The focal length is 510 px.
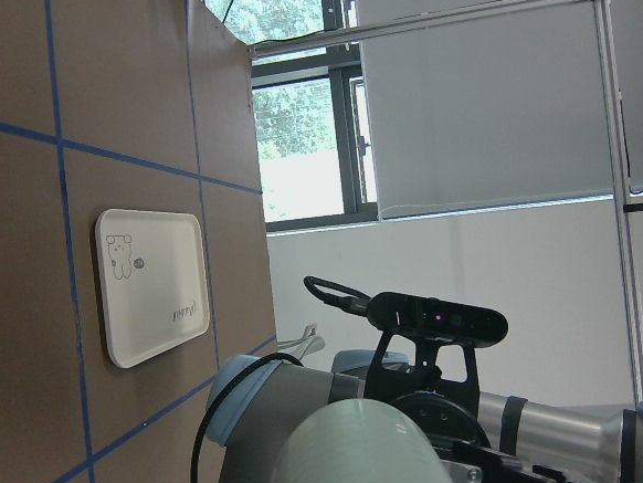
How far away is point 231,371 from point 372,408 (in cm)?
29.7

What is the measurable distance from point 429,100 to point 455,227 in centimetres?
63.0

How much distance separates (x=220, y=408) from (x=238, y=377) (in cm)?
2.8

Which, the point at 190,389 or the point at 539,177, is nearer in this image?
the point at 190,389

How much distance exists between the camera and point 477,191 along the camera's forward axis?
245.8 centimetres

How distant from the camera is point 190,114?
40.14 inches

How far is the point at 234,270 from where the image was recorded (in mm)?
1162

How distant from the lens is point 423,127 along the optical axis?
8.197ft

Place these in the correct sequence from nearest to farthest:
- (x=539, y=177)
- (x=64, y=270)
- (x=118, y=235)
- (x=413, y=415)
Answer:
(x=413, y=415) → (x=64, y=270) → (x=118, y=235) → (x=539, y=177)

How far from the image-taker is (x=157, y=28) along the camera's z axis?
92.1cm

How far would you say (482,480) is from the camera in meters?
0.251

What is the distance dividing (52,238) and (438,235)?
2.083m

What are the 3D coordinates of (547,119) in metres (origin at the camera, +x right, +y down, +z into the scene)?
(1.053, -0.567, 2.373)

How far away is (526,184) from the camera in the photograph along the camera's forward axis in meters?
2.408

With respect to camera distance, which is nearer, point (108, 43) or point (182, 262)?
point (108, 43)

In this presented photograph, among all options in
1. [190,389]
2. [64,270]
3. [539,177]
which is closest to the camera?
[64,270]

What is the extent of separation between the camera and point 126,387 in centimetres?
72.6

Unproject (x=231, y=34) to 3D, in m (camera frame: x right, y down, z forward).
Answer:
(-0.226, -0.519, 1.300)

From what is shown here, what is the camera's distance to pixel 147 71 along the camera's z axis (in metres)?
0.871

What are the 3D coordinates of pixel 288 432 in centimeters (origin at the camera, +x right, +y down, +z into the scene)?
(-2.6, 15.1, 40.7)

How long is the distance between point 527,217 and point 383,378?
7.433ft

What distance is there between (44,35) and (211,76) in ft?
1.754

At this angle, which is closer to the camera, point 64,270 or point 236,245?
point 64,270
